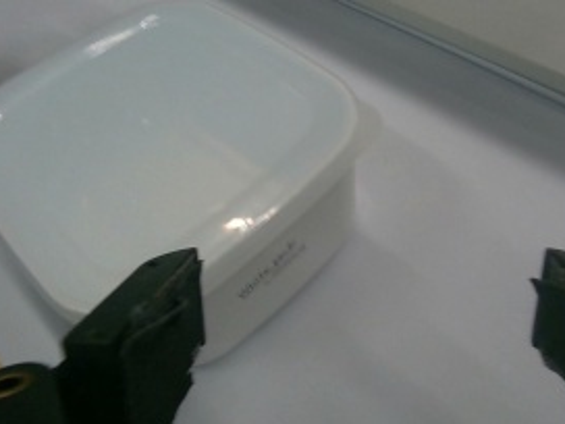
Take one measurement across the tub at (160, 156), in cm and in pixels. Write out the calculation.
Physical span ≈ 10.9 cm
Edge pixels: (34, 278), (316, 66)
Apparent span = √((316 - 34)² + (278 - 66)²) = 353 px
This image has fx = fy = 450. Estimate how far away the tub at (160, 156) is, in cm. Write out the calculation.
Distance = focal length · physical span / apparent span = 450 · 10.9 / 353 = 13.9 cm
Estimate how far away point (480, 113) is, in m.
0.23
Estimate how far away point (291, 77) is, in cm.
15.1
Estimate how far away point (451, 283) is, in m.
0.18
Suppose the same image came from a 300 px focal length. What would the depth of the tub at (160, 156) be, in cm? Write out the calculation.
Distance = focal length · physical span / apparent span = 300 · 10.9 / 353 = 9.3 cm
